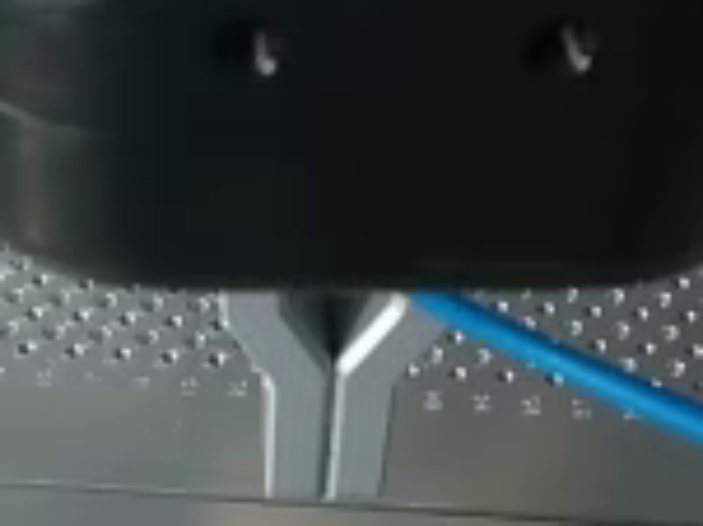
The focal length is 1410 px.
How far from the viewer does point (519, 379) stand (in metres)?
0.59

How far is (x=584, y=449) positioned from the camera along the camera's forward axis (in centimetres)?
56.9

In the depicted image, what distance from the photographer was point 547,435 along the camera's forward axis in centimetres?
57.2

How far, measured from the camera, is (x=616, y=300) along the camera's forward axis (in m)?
0.63

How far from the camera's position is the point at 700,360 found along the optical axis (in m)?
0.61

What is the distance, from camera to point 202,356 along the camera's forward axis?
0.58 metres

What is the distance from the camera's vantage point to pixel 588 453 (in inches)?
22.35

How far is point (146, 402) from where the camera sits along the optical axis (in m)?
0.56

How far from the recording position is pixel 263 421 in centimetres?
56.4
